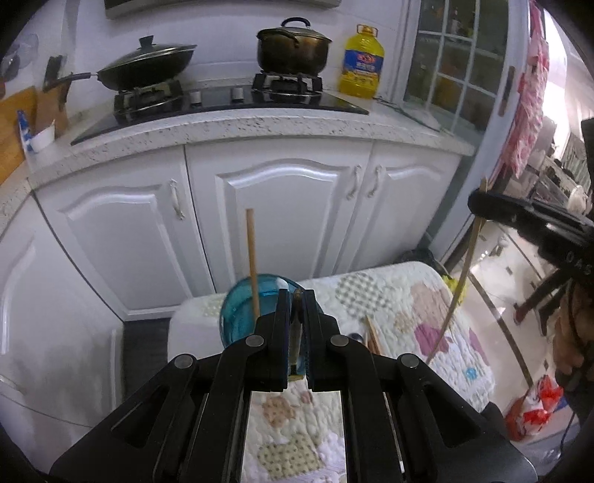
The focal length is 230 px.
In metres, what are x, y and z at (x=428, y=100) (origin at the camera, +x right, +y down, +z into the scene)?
(0.613, -0.646, 0.753)

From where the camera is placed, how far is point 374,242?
83.6 cm

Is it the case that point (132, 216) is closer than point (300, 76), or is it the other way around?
point (132, 216)

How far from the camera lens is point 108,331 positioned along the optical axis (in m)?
0.597

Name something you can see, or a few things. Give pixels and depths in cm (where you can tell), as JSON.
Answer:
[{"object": "quilted table", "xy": [408, 297], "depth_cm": 43.2}, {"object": "red bag", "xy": [535, 409]}, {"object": "speckled counter", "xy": [260, 126], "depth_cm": 39.5}, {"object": "chopstick", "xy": [456, 295]}, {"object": "teal utensil holder", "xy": [238, 316], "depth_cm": 25.9}, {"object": "thin dark-gold utensil handle", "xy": [296, 334], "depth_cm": 11.4}]

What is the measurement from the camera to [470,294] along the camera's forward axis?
108.8 centimetres

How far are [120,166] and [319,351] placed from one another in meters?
0.508

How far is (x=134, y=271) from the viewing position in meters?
0.572

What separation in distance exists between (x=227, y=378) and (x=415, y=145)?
2.303 feet

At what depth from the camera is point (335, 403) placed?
0.281 m

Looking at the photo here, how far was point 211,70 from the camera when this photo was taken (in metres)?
0.685

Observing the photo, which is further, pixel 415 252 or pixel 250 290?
pixel 415 252

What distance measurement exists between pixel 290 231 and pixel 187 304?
1.200ft

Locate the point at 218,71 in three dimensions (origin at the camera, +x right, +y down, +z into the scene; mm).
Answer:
(-305, -689, 697)

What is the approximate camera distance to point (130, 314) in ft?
2.318

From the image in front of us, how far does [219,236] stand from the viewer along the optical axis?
0.588 metres

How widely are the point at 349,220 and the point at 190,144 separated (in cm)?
50.5
